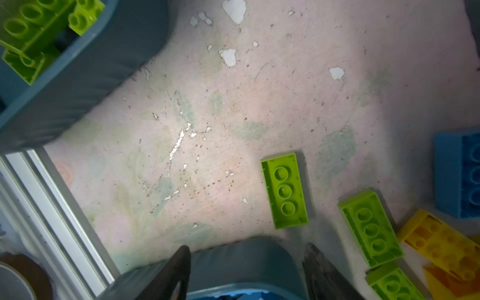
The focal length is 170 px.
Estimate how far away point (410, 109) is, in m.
0.141
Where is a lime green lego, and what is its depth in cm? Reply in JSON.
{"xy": [362, 210], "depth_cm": 15.0}
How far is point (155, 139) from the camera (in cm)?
17.2
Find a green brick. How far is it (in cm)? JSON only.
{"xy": [387, 279], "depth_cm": 16.0}
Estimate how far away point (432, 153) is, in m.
0.145
